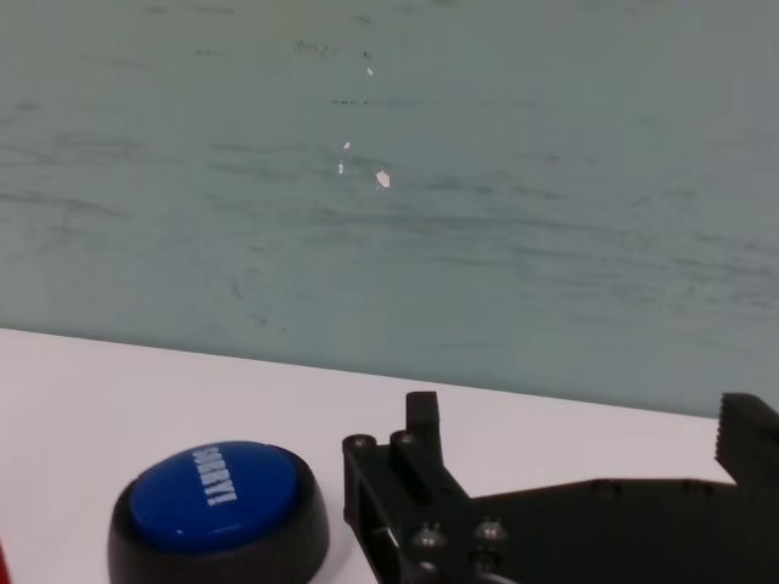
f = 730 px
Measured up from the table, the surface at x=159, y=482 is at 3.8 centimeters.
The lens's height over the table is 20.5 centimeters.
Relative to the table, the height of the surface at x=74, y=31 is 20.5 centimeters.
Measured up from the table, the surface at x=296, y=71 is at 18.1 centimeters.
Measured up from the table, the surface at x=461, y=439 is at 0.0 centimeters.
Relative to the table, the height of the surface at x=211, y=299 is 3.8 centimeters.
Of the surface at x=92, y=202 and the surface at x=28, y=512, the surface at x=92, y=202 is higher.
